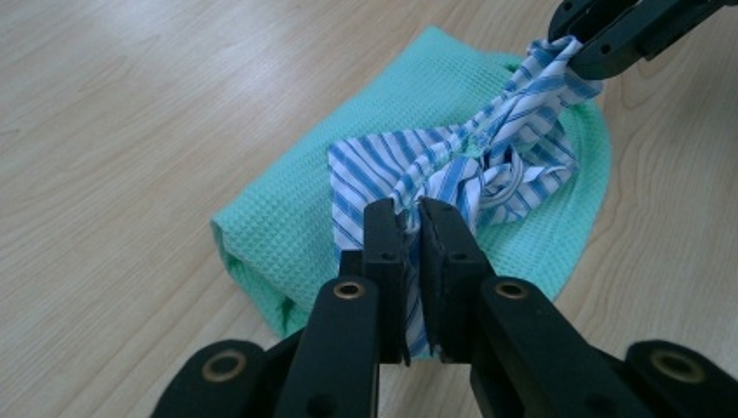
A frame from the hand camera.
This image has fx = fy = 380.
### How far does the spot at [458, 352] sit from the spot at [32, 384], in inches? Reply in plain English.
The spot at [32, 384] and the spot at [458, 352] are 6.5 inches apart.

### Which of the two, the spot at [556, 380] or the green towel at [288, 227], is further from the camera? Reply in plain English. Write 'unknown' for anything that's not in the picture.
From the camera's viewpoint, the farther of the spot at [556, 380] and the green towel at [288, 227] is the green towel at [288, 227].

